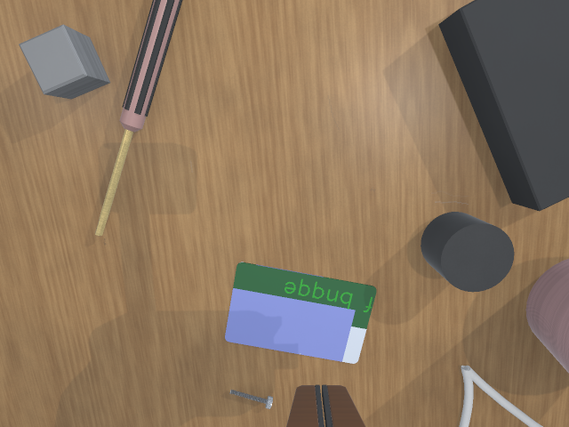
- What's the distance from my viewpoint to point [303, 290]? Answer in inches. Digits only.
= 8.2
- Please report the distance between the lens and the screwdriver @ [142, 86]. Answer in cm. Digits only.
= 17.5
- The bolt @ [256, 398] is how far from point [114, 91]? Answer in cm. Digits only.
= 20.3
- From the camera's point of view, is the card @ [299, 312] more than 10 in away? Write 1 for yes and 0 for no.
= 0
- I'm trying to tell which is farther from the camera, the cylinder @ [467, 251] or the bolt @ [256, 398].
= bolt
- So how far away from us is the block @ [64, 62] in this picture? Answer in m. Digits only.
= 0.161
